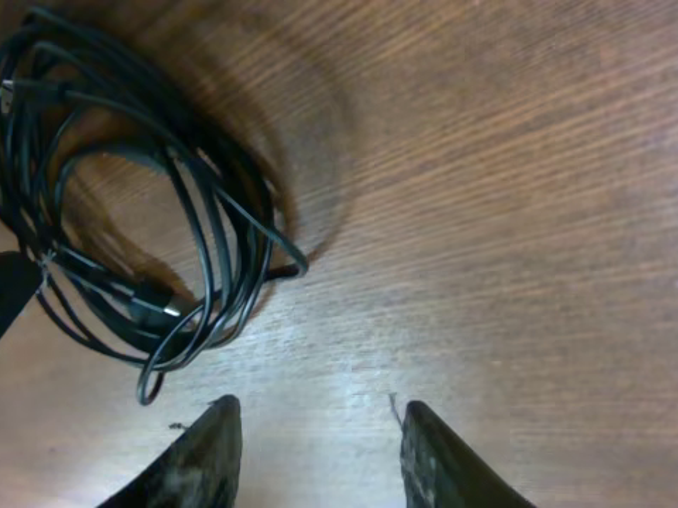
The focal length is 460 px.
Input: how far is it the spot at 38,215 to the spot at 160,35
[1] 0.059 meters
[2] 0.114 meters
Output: [2] 0.114 meters
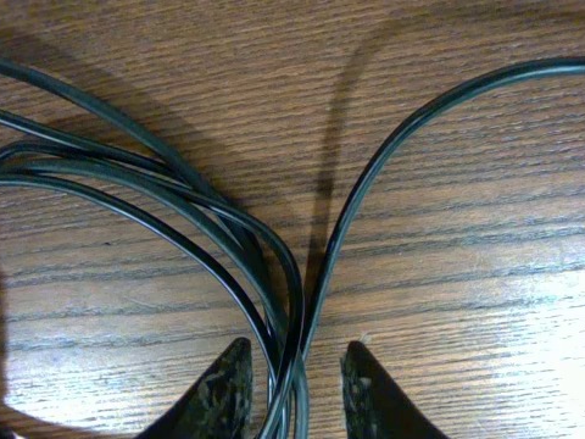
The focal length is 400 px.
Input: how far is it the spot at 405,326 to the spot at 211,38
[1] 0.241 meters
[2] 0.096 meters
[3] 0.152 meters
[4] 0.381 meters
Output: [2] 0.096 meters
